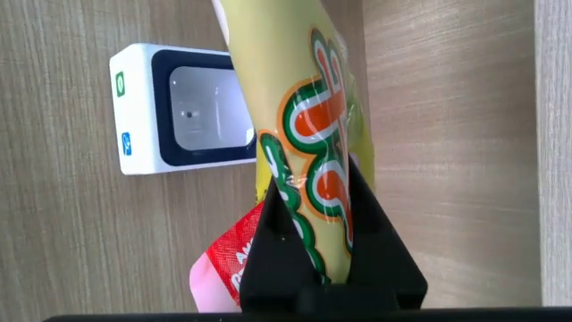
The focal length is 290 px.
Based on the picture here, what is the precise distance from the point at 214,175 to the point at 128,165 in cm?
7.9

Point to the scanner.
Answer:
(170,106)

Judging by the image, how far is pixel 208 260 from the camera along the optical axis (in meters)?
0.125

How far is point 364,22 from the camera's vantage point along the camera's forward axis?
421 millimetres

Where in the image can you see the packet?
[312, 153]

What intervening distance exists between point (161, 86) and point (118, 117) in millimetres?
47

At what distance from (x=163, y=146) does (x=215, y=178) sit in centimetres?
7.4

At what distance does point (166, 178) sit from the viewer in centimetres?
27.0

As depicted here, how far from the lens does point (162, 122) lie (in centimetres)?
22.9

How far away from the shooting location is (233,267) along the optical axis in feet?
0.396

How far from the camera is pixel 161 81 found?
0.738ft

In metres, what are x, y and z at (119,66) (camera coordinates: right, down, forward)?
(-0.131, -0.073, 0.226)

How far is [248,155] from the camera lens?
294 mm

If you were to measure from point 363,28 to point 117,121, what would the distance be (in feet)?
1.154

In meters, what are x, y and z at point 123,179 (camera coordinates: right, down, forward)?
(-0.137, 0.016, 0.245)

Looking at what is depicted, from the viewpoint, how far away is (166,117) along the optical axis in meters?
0.231
